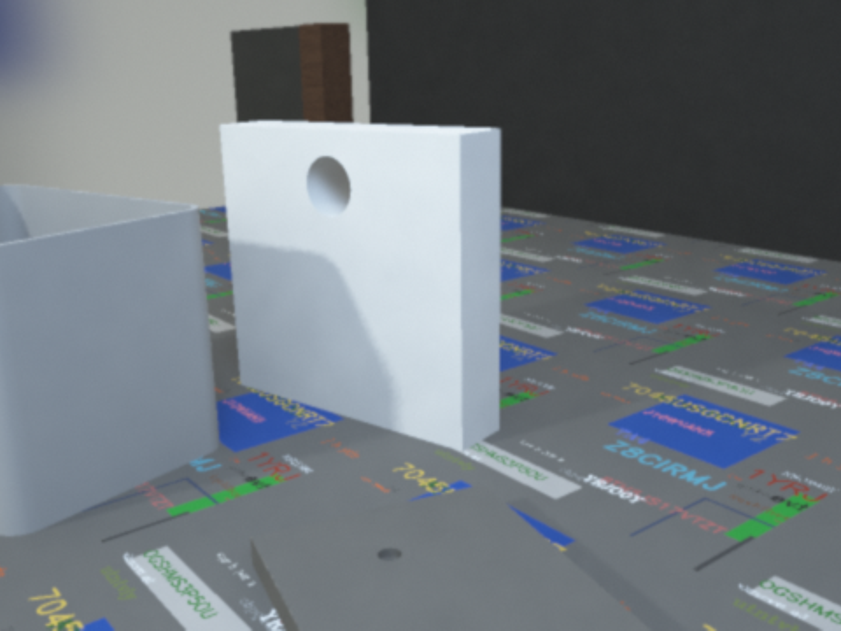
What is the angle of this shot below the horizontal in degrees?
16
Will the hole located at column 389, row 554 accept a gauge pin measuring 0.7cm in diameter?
yes
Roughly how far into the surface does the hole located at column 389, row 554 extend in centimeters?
0.4
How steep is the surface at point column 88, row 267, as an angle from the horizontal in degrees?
90
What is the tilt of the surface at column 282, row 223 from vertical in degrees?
0
